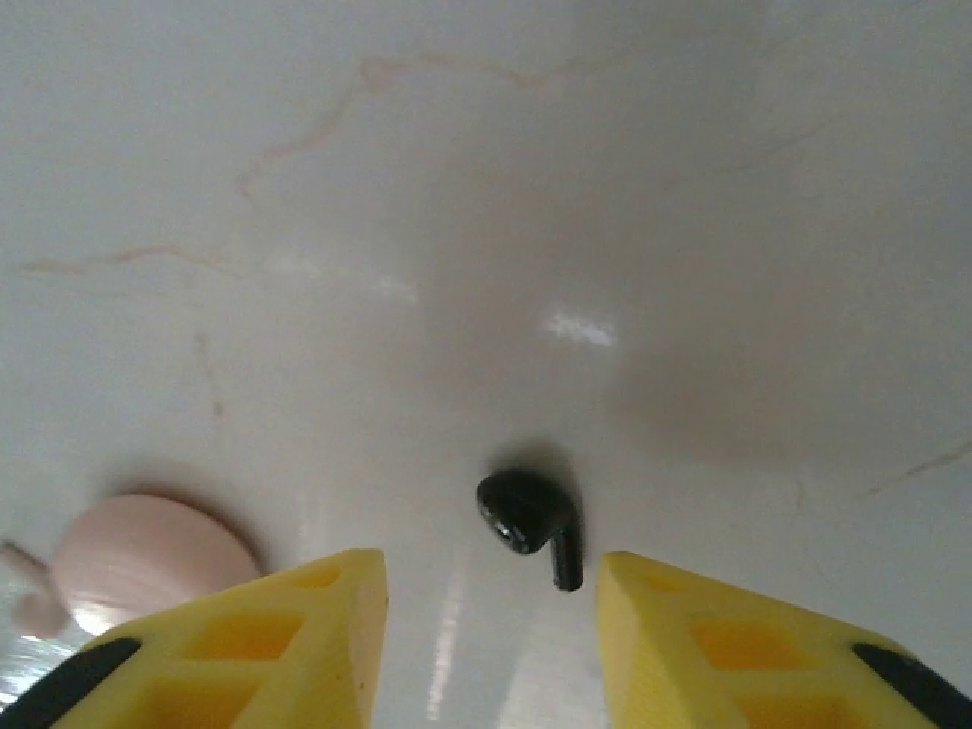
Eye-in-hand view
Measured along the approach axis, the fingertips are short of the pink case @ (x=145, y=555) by 28 millimetres.
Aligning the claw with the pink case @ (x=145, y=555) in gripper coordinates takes 76 millimetres to the left and 23 millimetres down.
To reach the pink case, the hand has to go left.
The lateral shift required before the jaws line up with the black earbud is 7 millimetres to the right.
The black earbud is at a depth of 109 millimetres.
